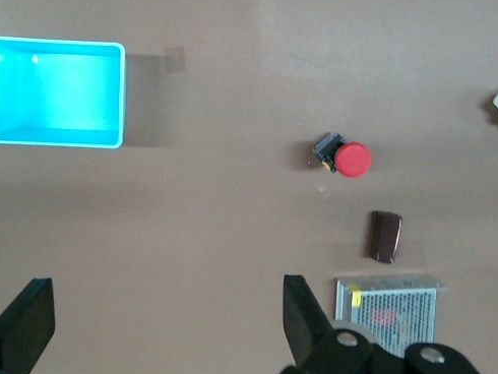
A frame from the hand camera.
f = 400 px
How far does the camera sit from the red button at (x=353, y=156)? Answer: about 419 mm
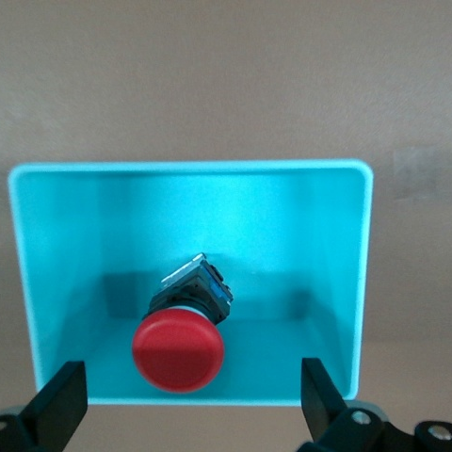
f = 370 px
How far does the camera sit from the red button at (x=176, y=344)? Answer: about 145 mm
